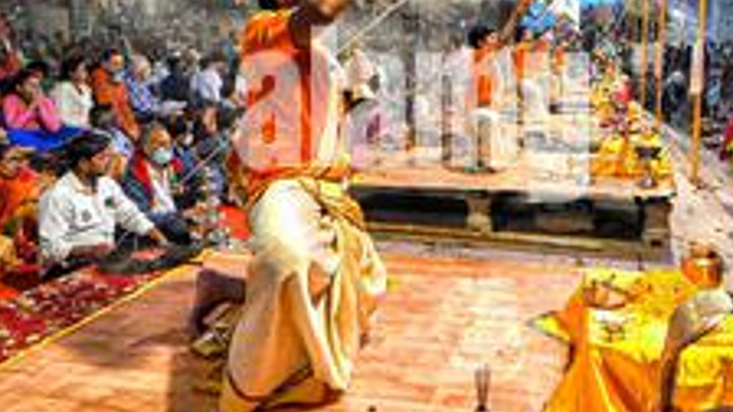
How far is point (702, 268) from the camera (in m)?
3.61
